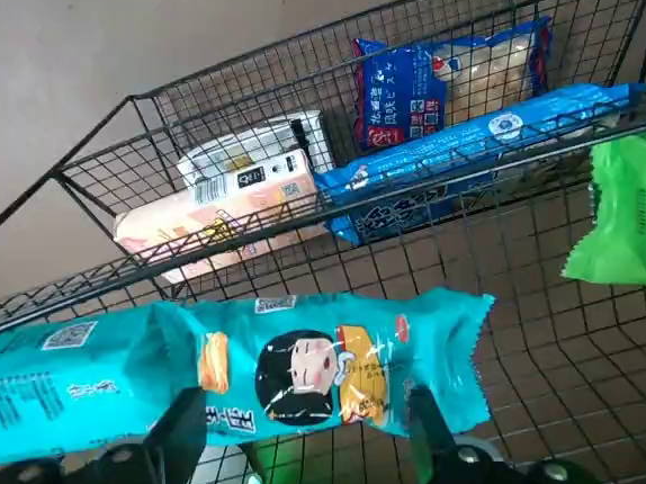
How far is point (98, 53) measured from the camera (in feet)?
1.57

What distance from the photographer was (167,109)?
0.49m

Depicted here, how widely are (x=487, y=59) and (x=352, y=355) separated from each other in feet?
1.24

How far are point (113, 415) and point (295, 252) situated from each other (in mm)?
322

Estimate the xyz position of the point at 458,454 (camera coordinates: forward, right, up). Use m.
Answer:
(0.099, 0.031, -0.049)

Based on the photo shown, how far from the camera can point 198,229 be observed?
13.28 inches

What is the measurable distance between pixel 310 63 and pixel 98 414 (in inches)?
16.37

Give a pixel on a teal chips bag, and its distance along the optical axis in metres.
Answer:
(310,366), 0.143 metres

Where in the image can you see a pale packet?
(243, 195)

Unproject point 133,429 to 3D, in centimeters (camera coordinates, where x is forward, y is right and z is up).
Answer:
(15.6, -6.8, -6.7)

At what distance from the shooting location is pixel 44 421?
0.15m

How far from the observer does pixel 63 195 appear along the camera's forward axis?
21.10 inches

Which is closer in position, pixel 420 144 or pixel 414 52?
pixel 420 144

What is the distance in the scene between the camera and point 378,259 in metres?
0.55

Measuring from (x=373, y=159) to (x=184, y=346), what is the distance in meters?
0.21

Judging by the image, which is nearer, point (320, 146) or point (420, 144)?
point (420, 144)

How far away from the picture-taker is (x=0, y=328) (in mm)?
146

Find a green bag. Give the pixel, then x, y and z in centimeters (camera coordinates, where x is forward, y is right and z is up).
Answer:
[635, 212], at (13.6, 10.0, 1.0)

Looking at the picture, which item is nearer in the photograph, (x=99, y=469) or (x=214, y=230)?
(x=99, y=469)

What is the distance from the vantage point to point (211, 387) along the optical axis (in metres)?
0.15
